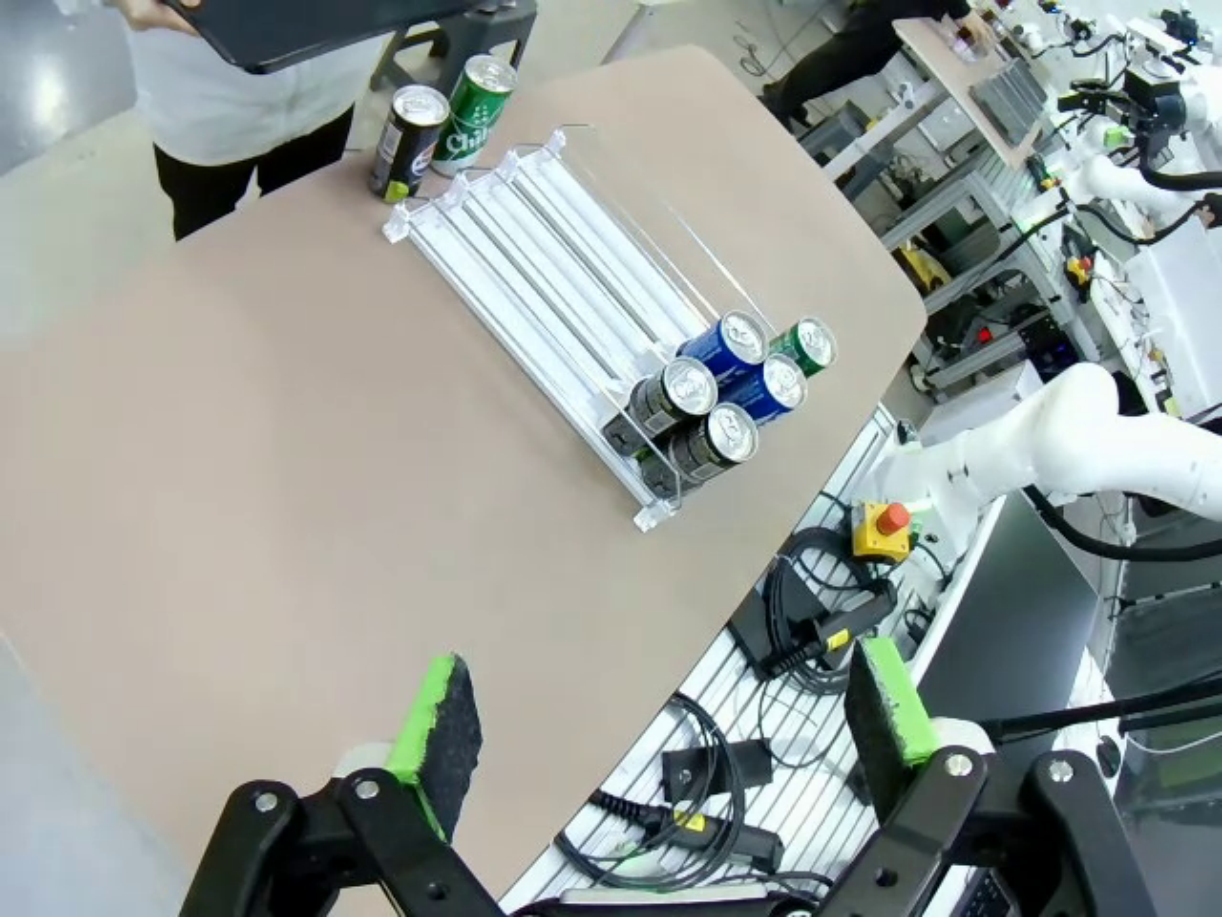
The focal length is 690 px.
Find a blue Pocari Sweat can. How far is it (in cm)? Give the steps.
Position in the image: (732, 344)
Opposite edges: (712, 328), (742, 372)
Size in the image = sqrt((742 - 712)**2 + (372 - 328)**2) = 53 px
Real size ~ 4.6 cm
Depth = focal length * real size / size in the image = 690 * 4.6 / 53 = 59.9 cm
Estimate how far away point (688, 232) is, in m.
0.81
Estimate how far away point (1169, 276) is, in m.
1.93
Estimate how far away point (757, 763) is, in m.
0.78
